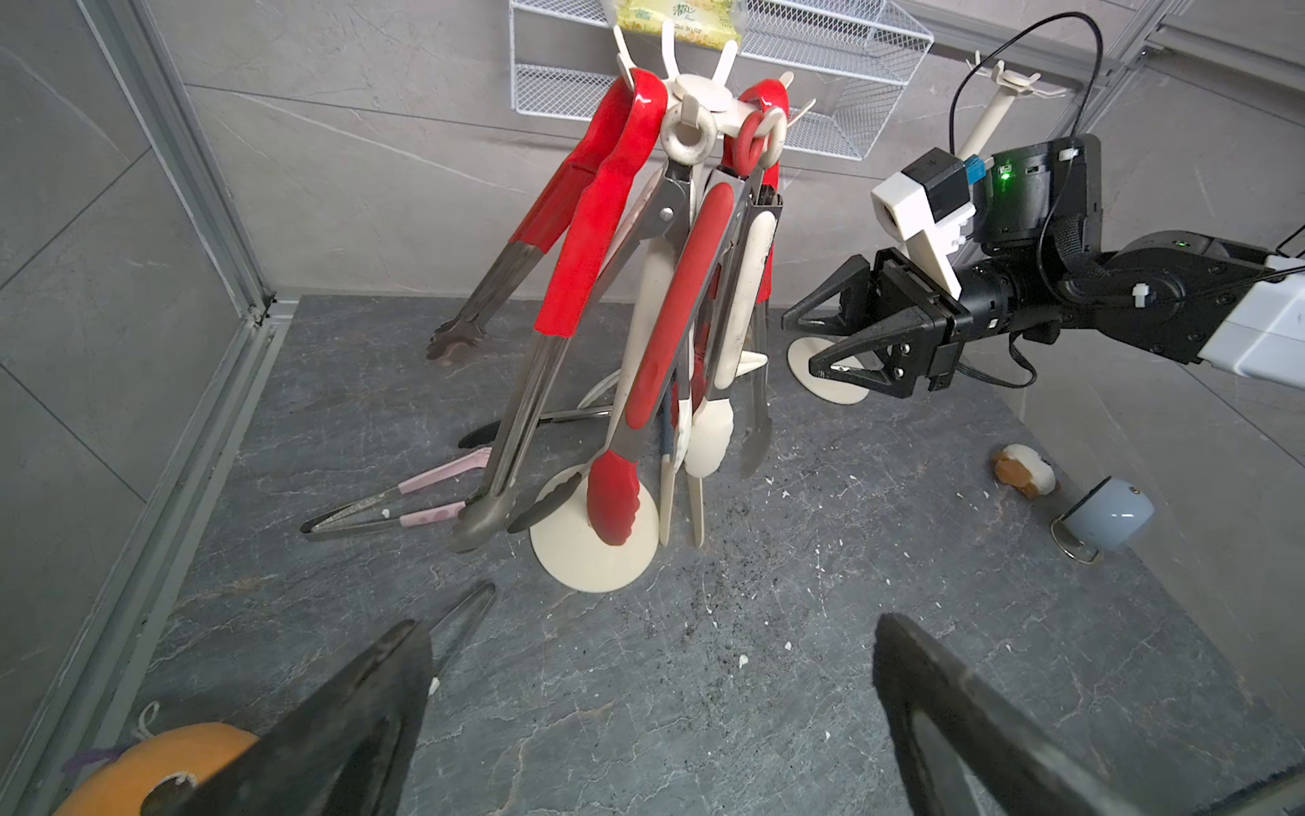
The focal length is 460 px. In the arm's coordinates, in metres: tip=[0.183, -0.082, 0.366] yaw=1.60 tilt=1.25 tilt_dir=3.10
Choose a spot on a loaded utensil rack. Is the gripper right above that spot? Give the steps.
Loaded utensil rack: at (587, 573)
Going straight down, the gripper lands at: (555, 806)
Offset right in the image ≈ 0.009 m
Offset up in the image ≈ 0.167 m
Image right, in the arm's axes = (cos(yaw), sin(yaw)) = (cos(1.60), sin(1.60)) = (-0.029, 1.000)
Image up, in the arm's axes = (-sin(yaw), cos(yaw)) = (-1.000, -0.029)
Move = offset right * image right + offset up * image up = 0.009 * (-0.029, 1.000) + 0.167 * (-1.000, -0.029) = (-0.167, 0.004) m
New position = tip + move = (0.183, -0.082) + (-0.167, 0.004) = (0.016, -0.078) m
Distance to move = sqrt((-0.167)^2 + 0.004^2) = 0.167 m
Lined up (within 0.02 m)? 0.167 >= 0.02, so no
